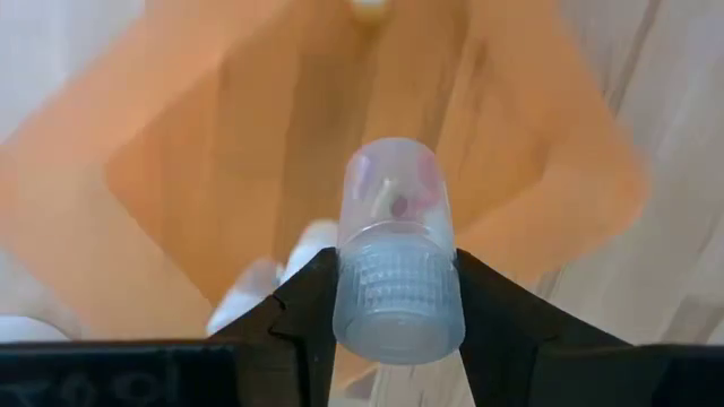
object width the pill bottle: 3 centimeters
